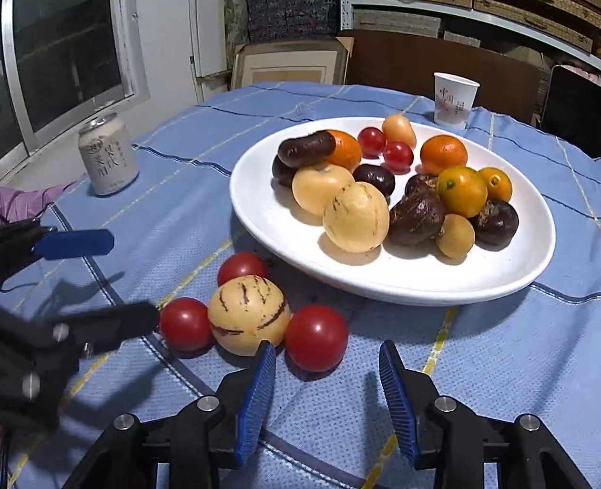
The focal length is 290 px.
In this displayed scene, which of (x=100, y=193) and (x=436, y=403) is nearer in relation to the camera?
(x=436, y=403)

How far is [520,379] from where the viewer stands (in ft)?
0.377

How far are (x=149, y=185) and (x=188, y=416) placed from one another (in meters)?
0.299

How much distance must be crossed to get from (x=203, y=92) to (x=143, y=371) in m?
1.597

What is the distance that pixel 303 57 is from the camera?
1.201m

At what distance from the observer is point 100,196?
0.306m

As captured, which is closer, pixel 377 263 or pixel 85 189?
pixel 377 263

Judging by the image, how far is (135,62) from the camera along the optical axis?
1.018m

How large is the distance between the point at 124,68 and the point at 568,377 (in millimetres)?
1628

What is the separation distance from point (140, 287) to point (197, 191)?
0.397 ft

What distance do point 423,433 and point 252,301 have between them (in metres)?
0.091

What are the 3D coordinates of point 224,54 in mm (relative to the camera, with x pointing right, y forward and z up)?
(-444, 1358, 1067)

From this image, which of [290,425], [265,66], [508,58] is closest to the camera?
[290,425]

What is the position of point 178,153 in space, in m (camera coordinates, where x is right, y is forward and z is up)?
(-0.166, 0.359, 0.124)

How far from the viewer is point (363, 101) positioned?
490mm

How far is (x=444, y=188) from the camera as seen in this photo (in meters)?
0.171

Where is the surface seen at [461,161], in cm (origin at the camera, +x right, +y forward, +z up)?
(14.4, 23.2, 7.9)

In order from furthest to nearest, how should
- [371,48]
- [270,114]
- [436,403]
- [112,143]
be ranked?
[371,48], [270,114], [112,143], [436,403]

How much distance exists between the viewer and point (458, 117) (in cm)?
37.7

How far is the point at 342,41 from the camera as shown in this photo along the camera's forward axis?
1085 millimetres

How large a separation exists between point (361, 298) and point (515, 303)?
0.351ft

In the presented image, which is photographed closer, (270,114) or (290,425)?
(290,425)

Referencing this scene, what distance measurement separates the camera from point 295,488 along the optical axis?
94mm
